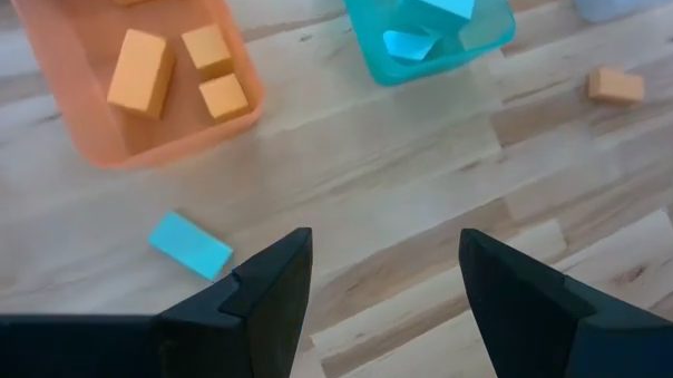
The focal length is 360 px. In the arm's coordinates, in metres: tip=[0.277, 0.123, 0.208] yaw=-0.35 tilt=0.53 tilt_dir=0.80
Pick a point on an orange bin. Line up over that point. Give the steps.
Orange bin: pixel (75, 22)
Where the gripper would land: (314, 237)
Error right in the image ≈ -0.200 m
Error up in the image ≈ 0.176 m
Image right, in the arm's axes = (cos(yaw), sin(yaw)) = (cos(-0.35), sin(-0.35)) = (0.939, -0.343)
Image up, in the arm's axes = (-sin(yaw), cos(yaw)) = (0.343, 0.939)
Move = error right × image right + error up × image up = -0.200 × (0.939, -0.343) + 0.176 × (0.343, 0.939) = (-0.127, 0.234) m
Goal = tip + move = (0.277, 0.123) + (-0.127, 0.234) = (0.150, 0.357) m
Distance to move = √((-0.127)² + 0.234²) = 0.266 m
Lined up before the move (within 0.02 m)? 0.266 ≥ 0.02, so no
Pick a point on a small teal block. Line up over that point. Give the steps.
Small teal block: pixel (176, 236)
Where the gripper would land: (314, 237)
Error right in the image ≈ -0.111 m
Error up in the image ≈ 0.000 m
Image right, in the arm's axes = (cos(yaw), sin(yaw)) = (cos(-0.35), sin(-0.35)) = (0.939, -0.343)
Image up, in the arm's axes = (-sin(yaw), cos(yaw)) = (0.343, 0.939)
Move = error right × image right + error up × image up = -0.111 × (0.939, -0.343) + 0.000 × (0.343, 0.939) = (-0.104, 0.038) m
Goal = tip + move = (0.277, 0.123) + (-0.104, 0.038) = (0.173, 0.161) m
Distance to move = √((-0.104)² + 0.038²) = 0.111 m
Lined up before the move (within 0.02 m)? 0.111 ≥ 0.02, so no
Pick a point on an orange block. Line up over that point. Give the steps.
Orange block: pixel (615, 86)
Where the gripper would land: (314, 237)
Error right in the image ≈ 0.328 m
Error up in the image ≈ 0.162 m
Image right, in the arm's axes = (cos(yaw), sin(yaw)) = (cos(-0.35), sin(-0.35)) = (0.939, -0.343)
Image up, in the arm's axes = (-sin(yaw), cos(yaw)) = (0.343, 0.939)
Move = error right × image right + error up × image up = 0.328 × (0.939, -0.343) + 0.162 × (0.343, 0.939) = (0.364, 0.040) m
Goal = tip + move = (0.277, 0.123) + (0.364, 0.040) = (0.641, 0.163) m
Distance to move = √(0.364² + 0.040²) = 0.366 m
Lined up before the move (within 0.02 m)? 0.366 ≥ 0.02, so no
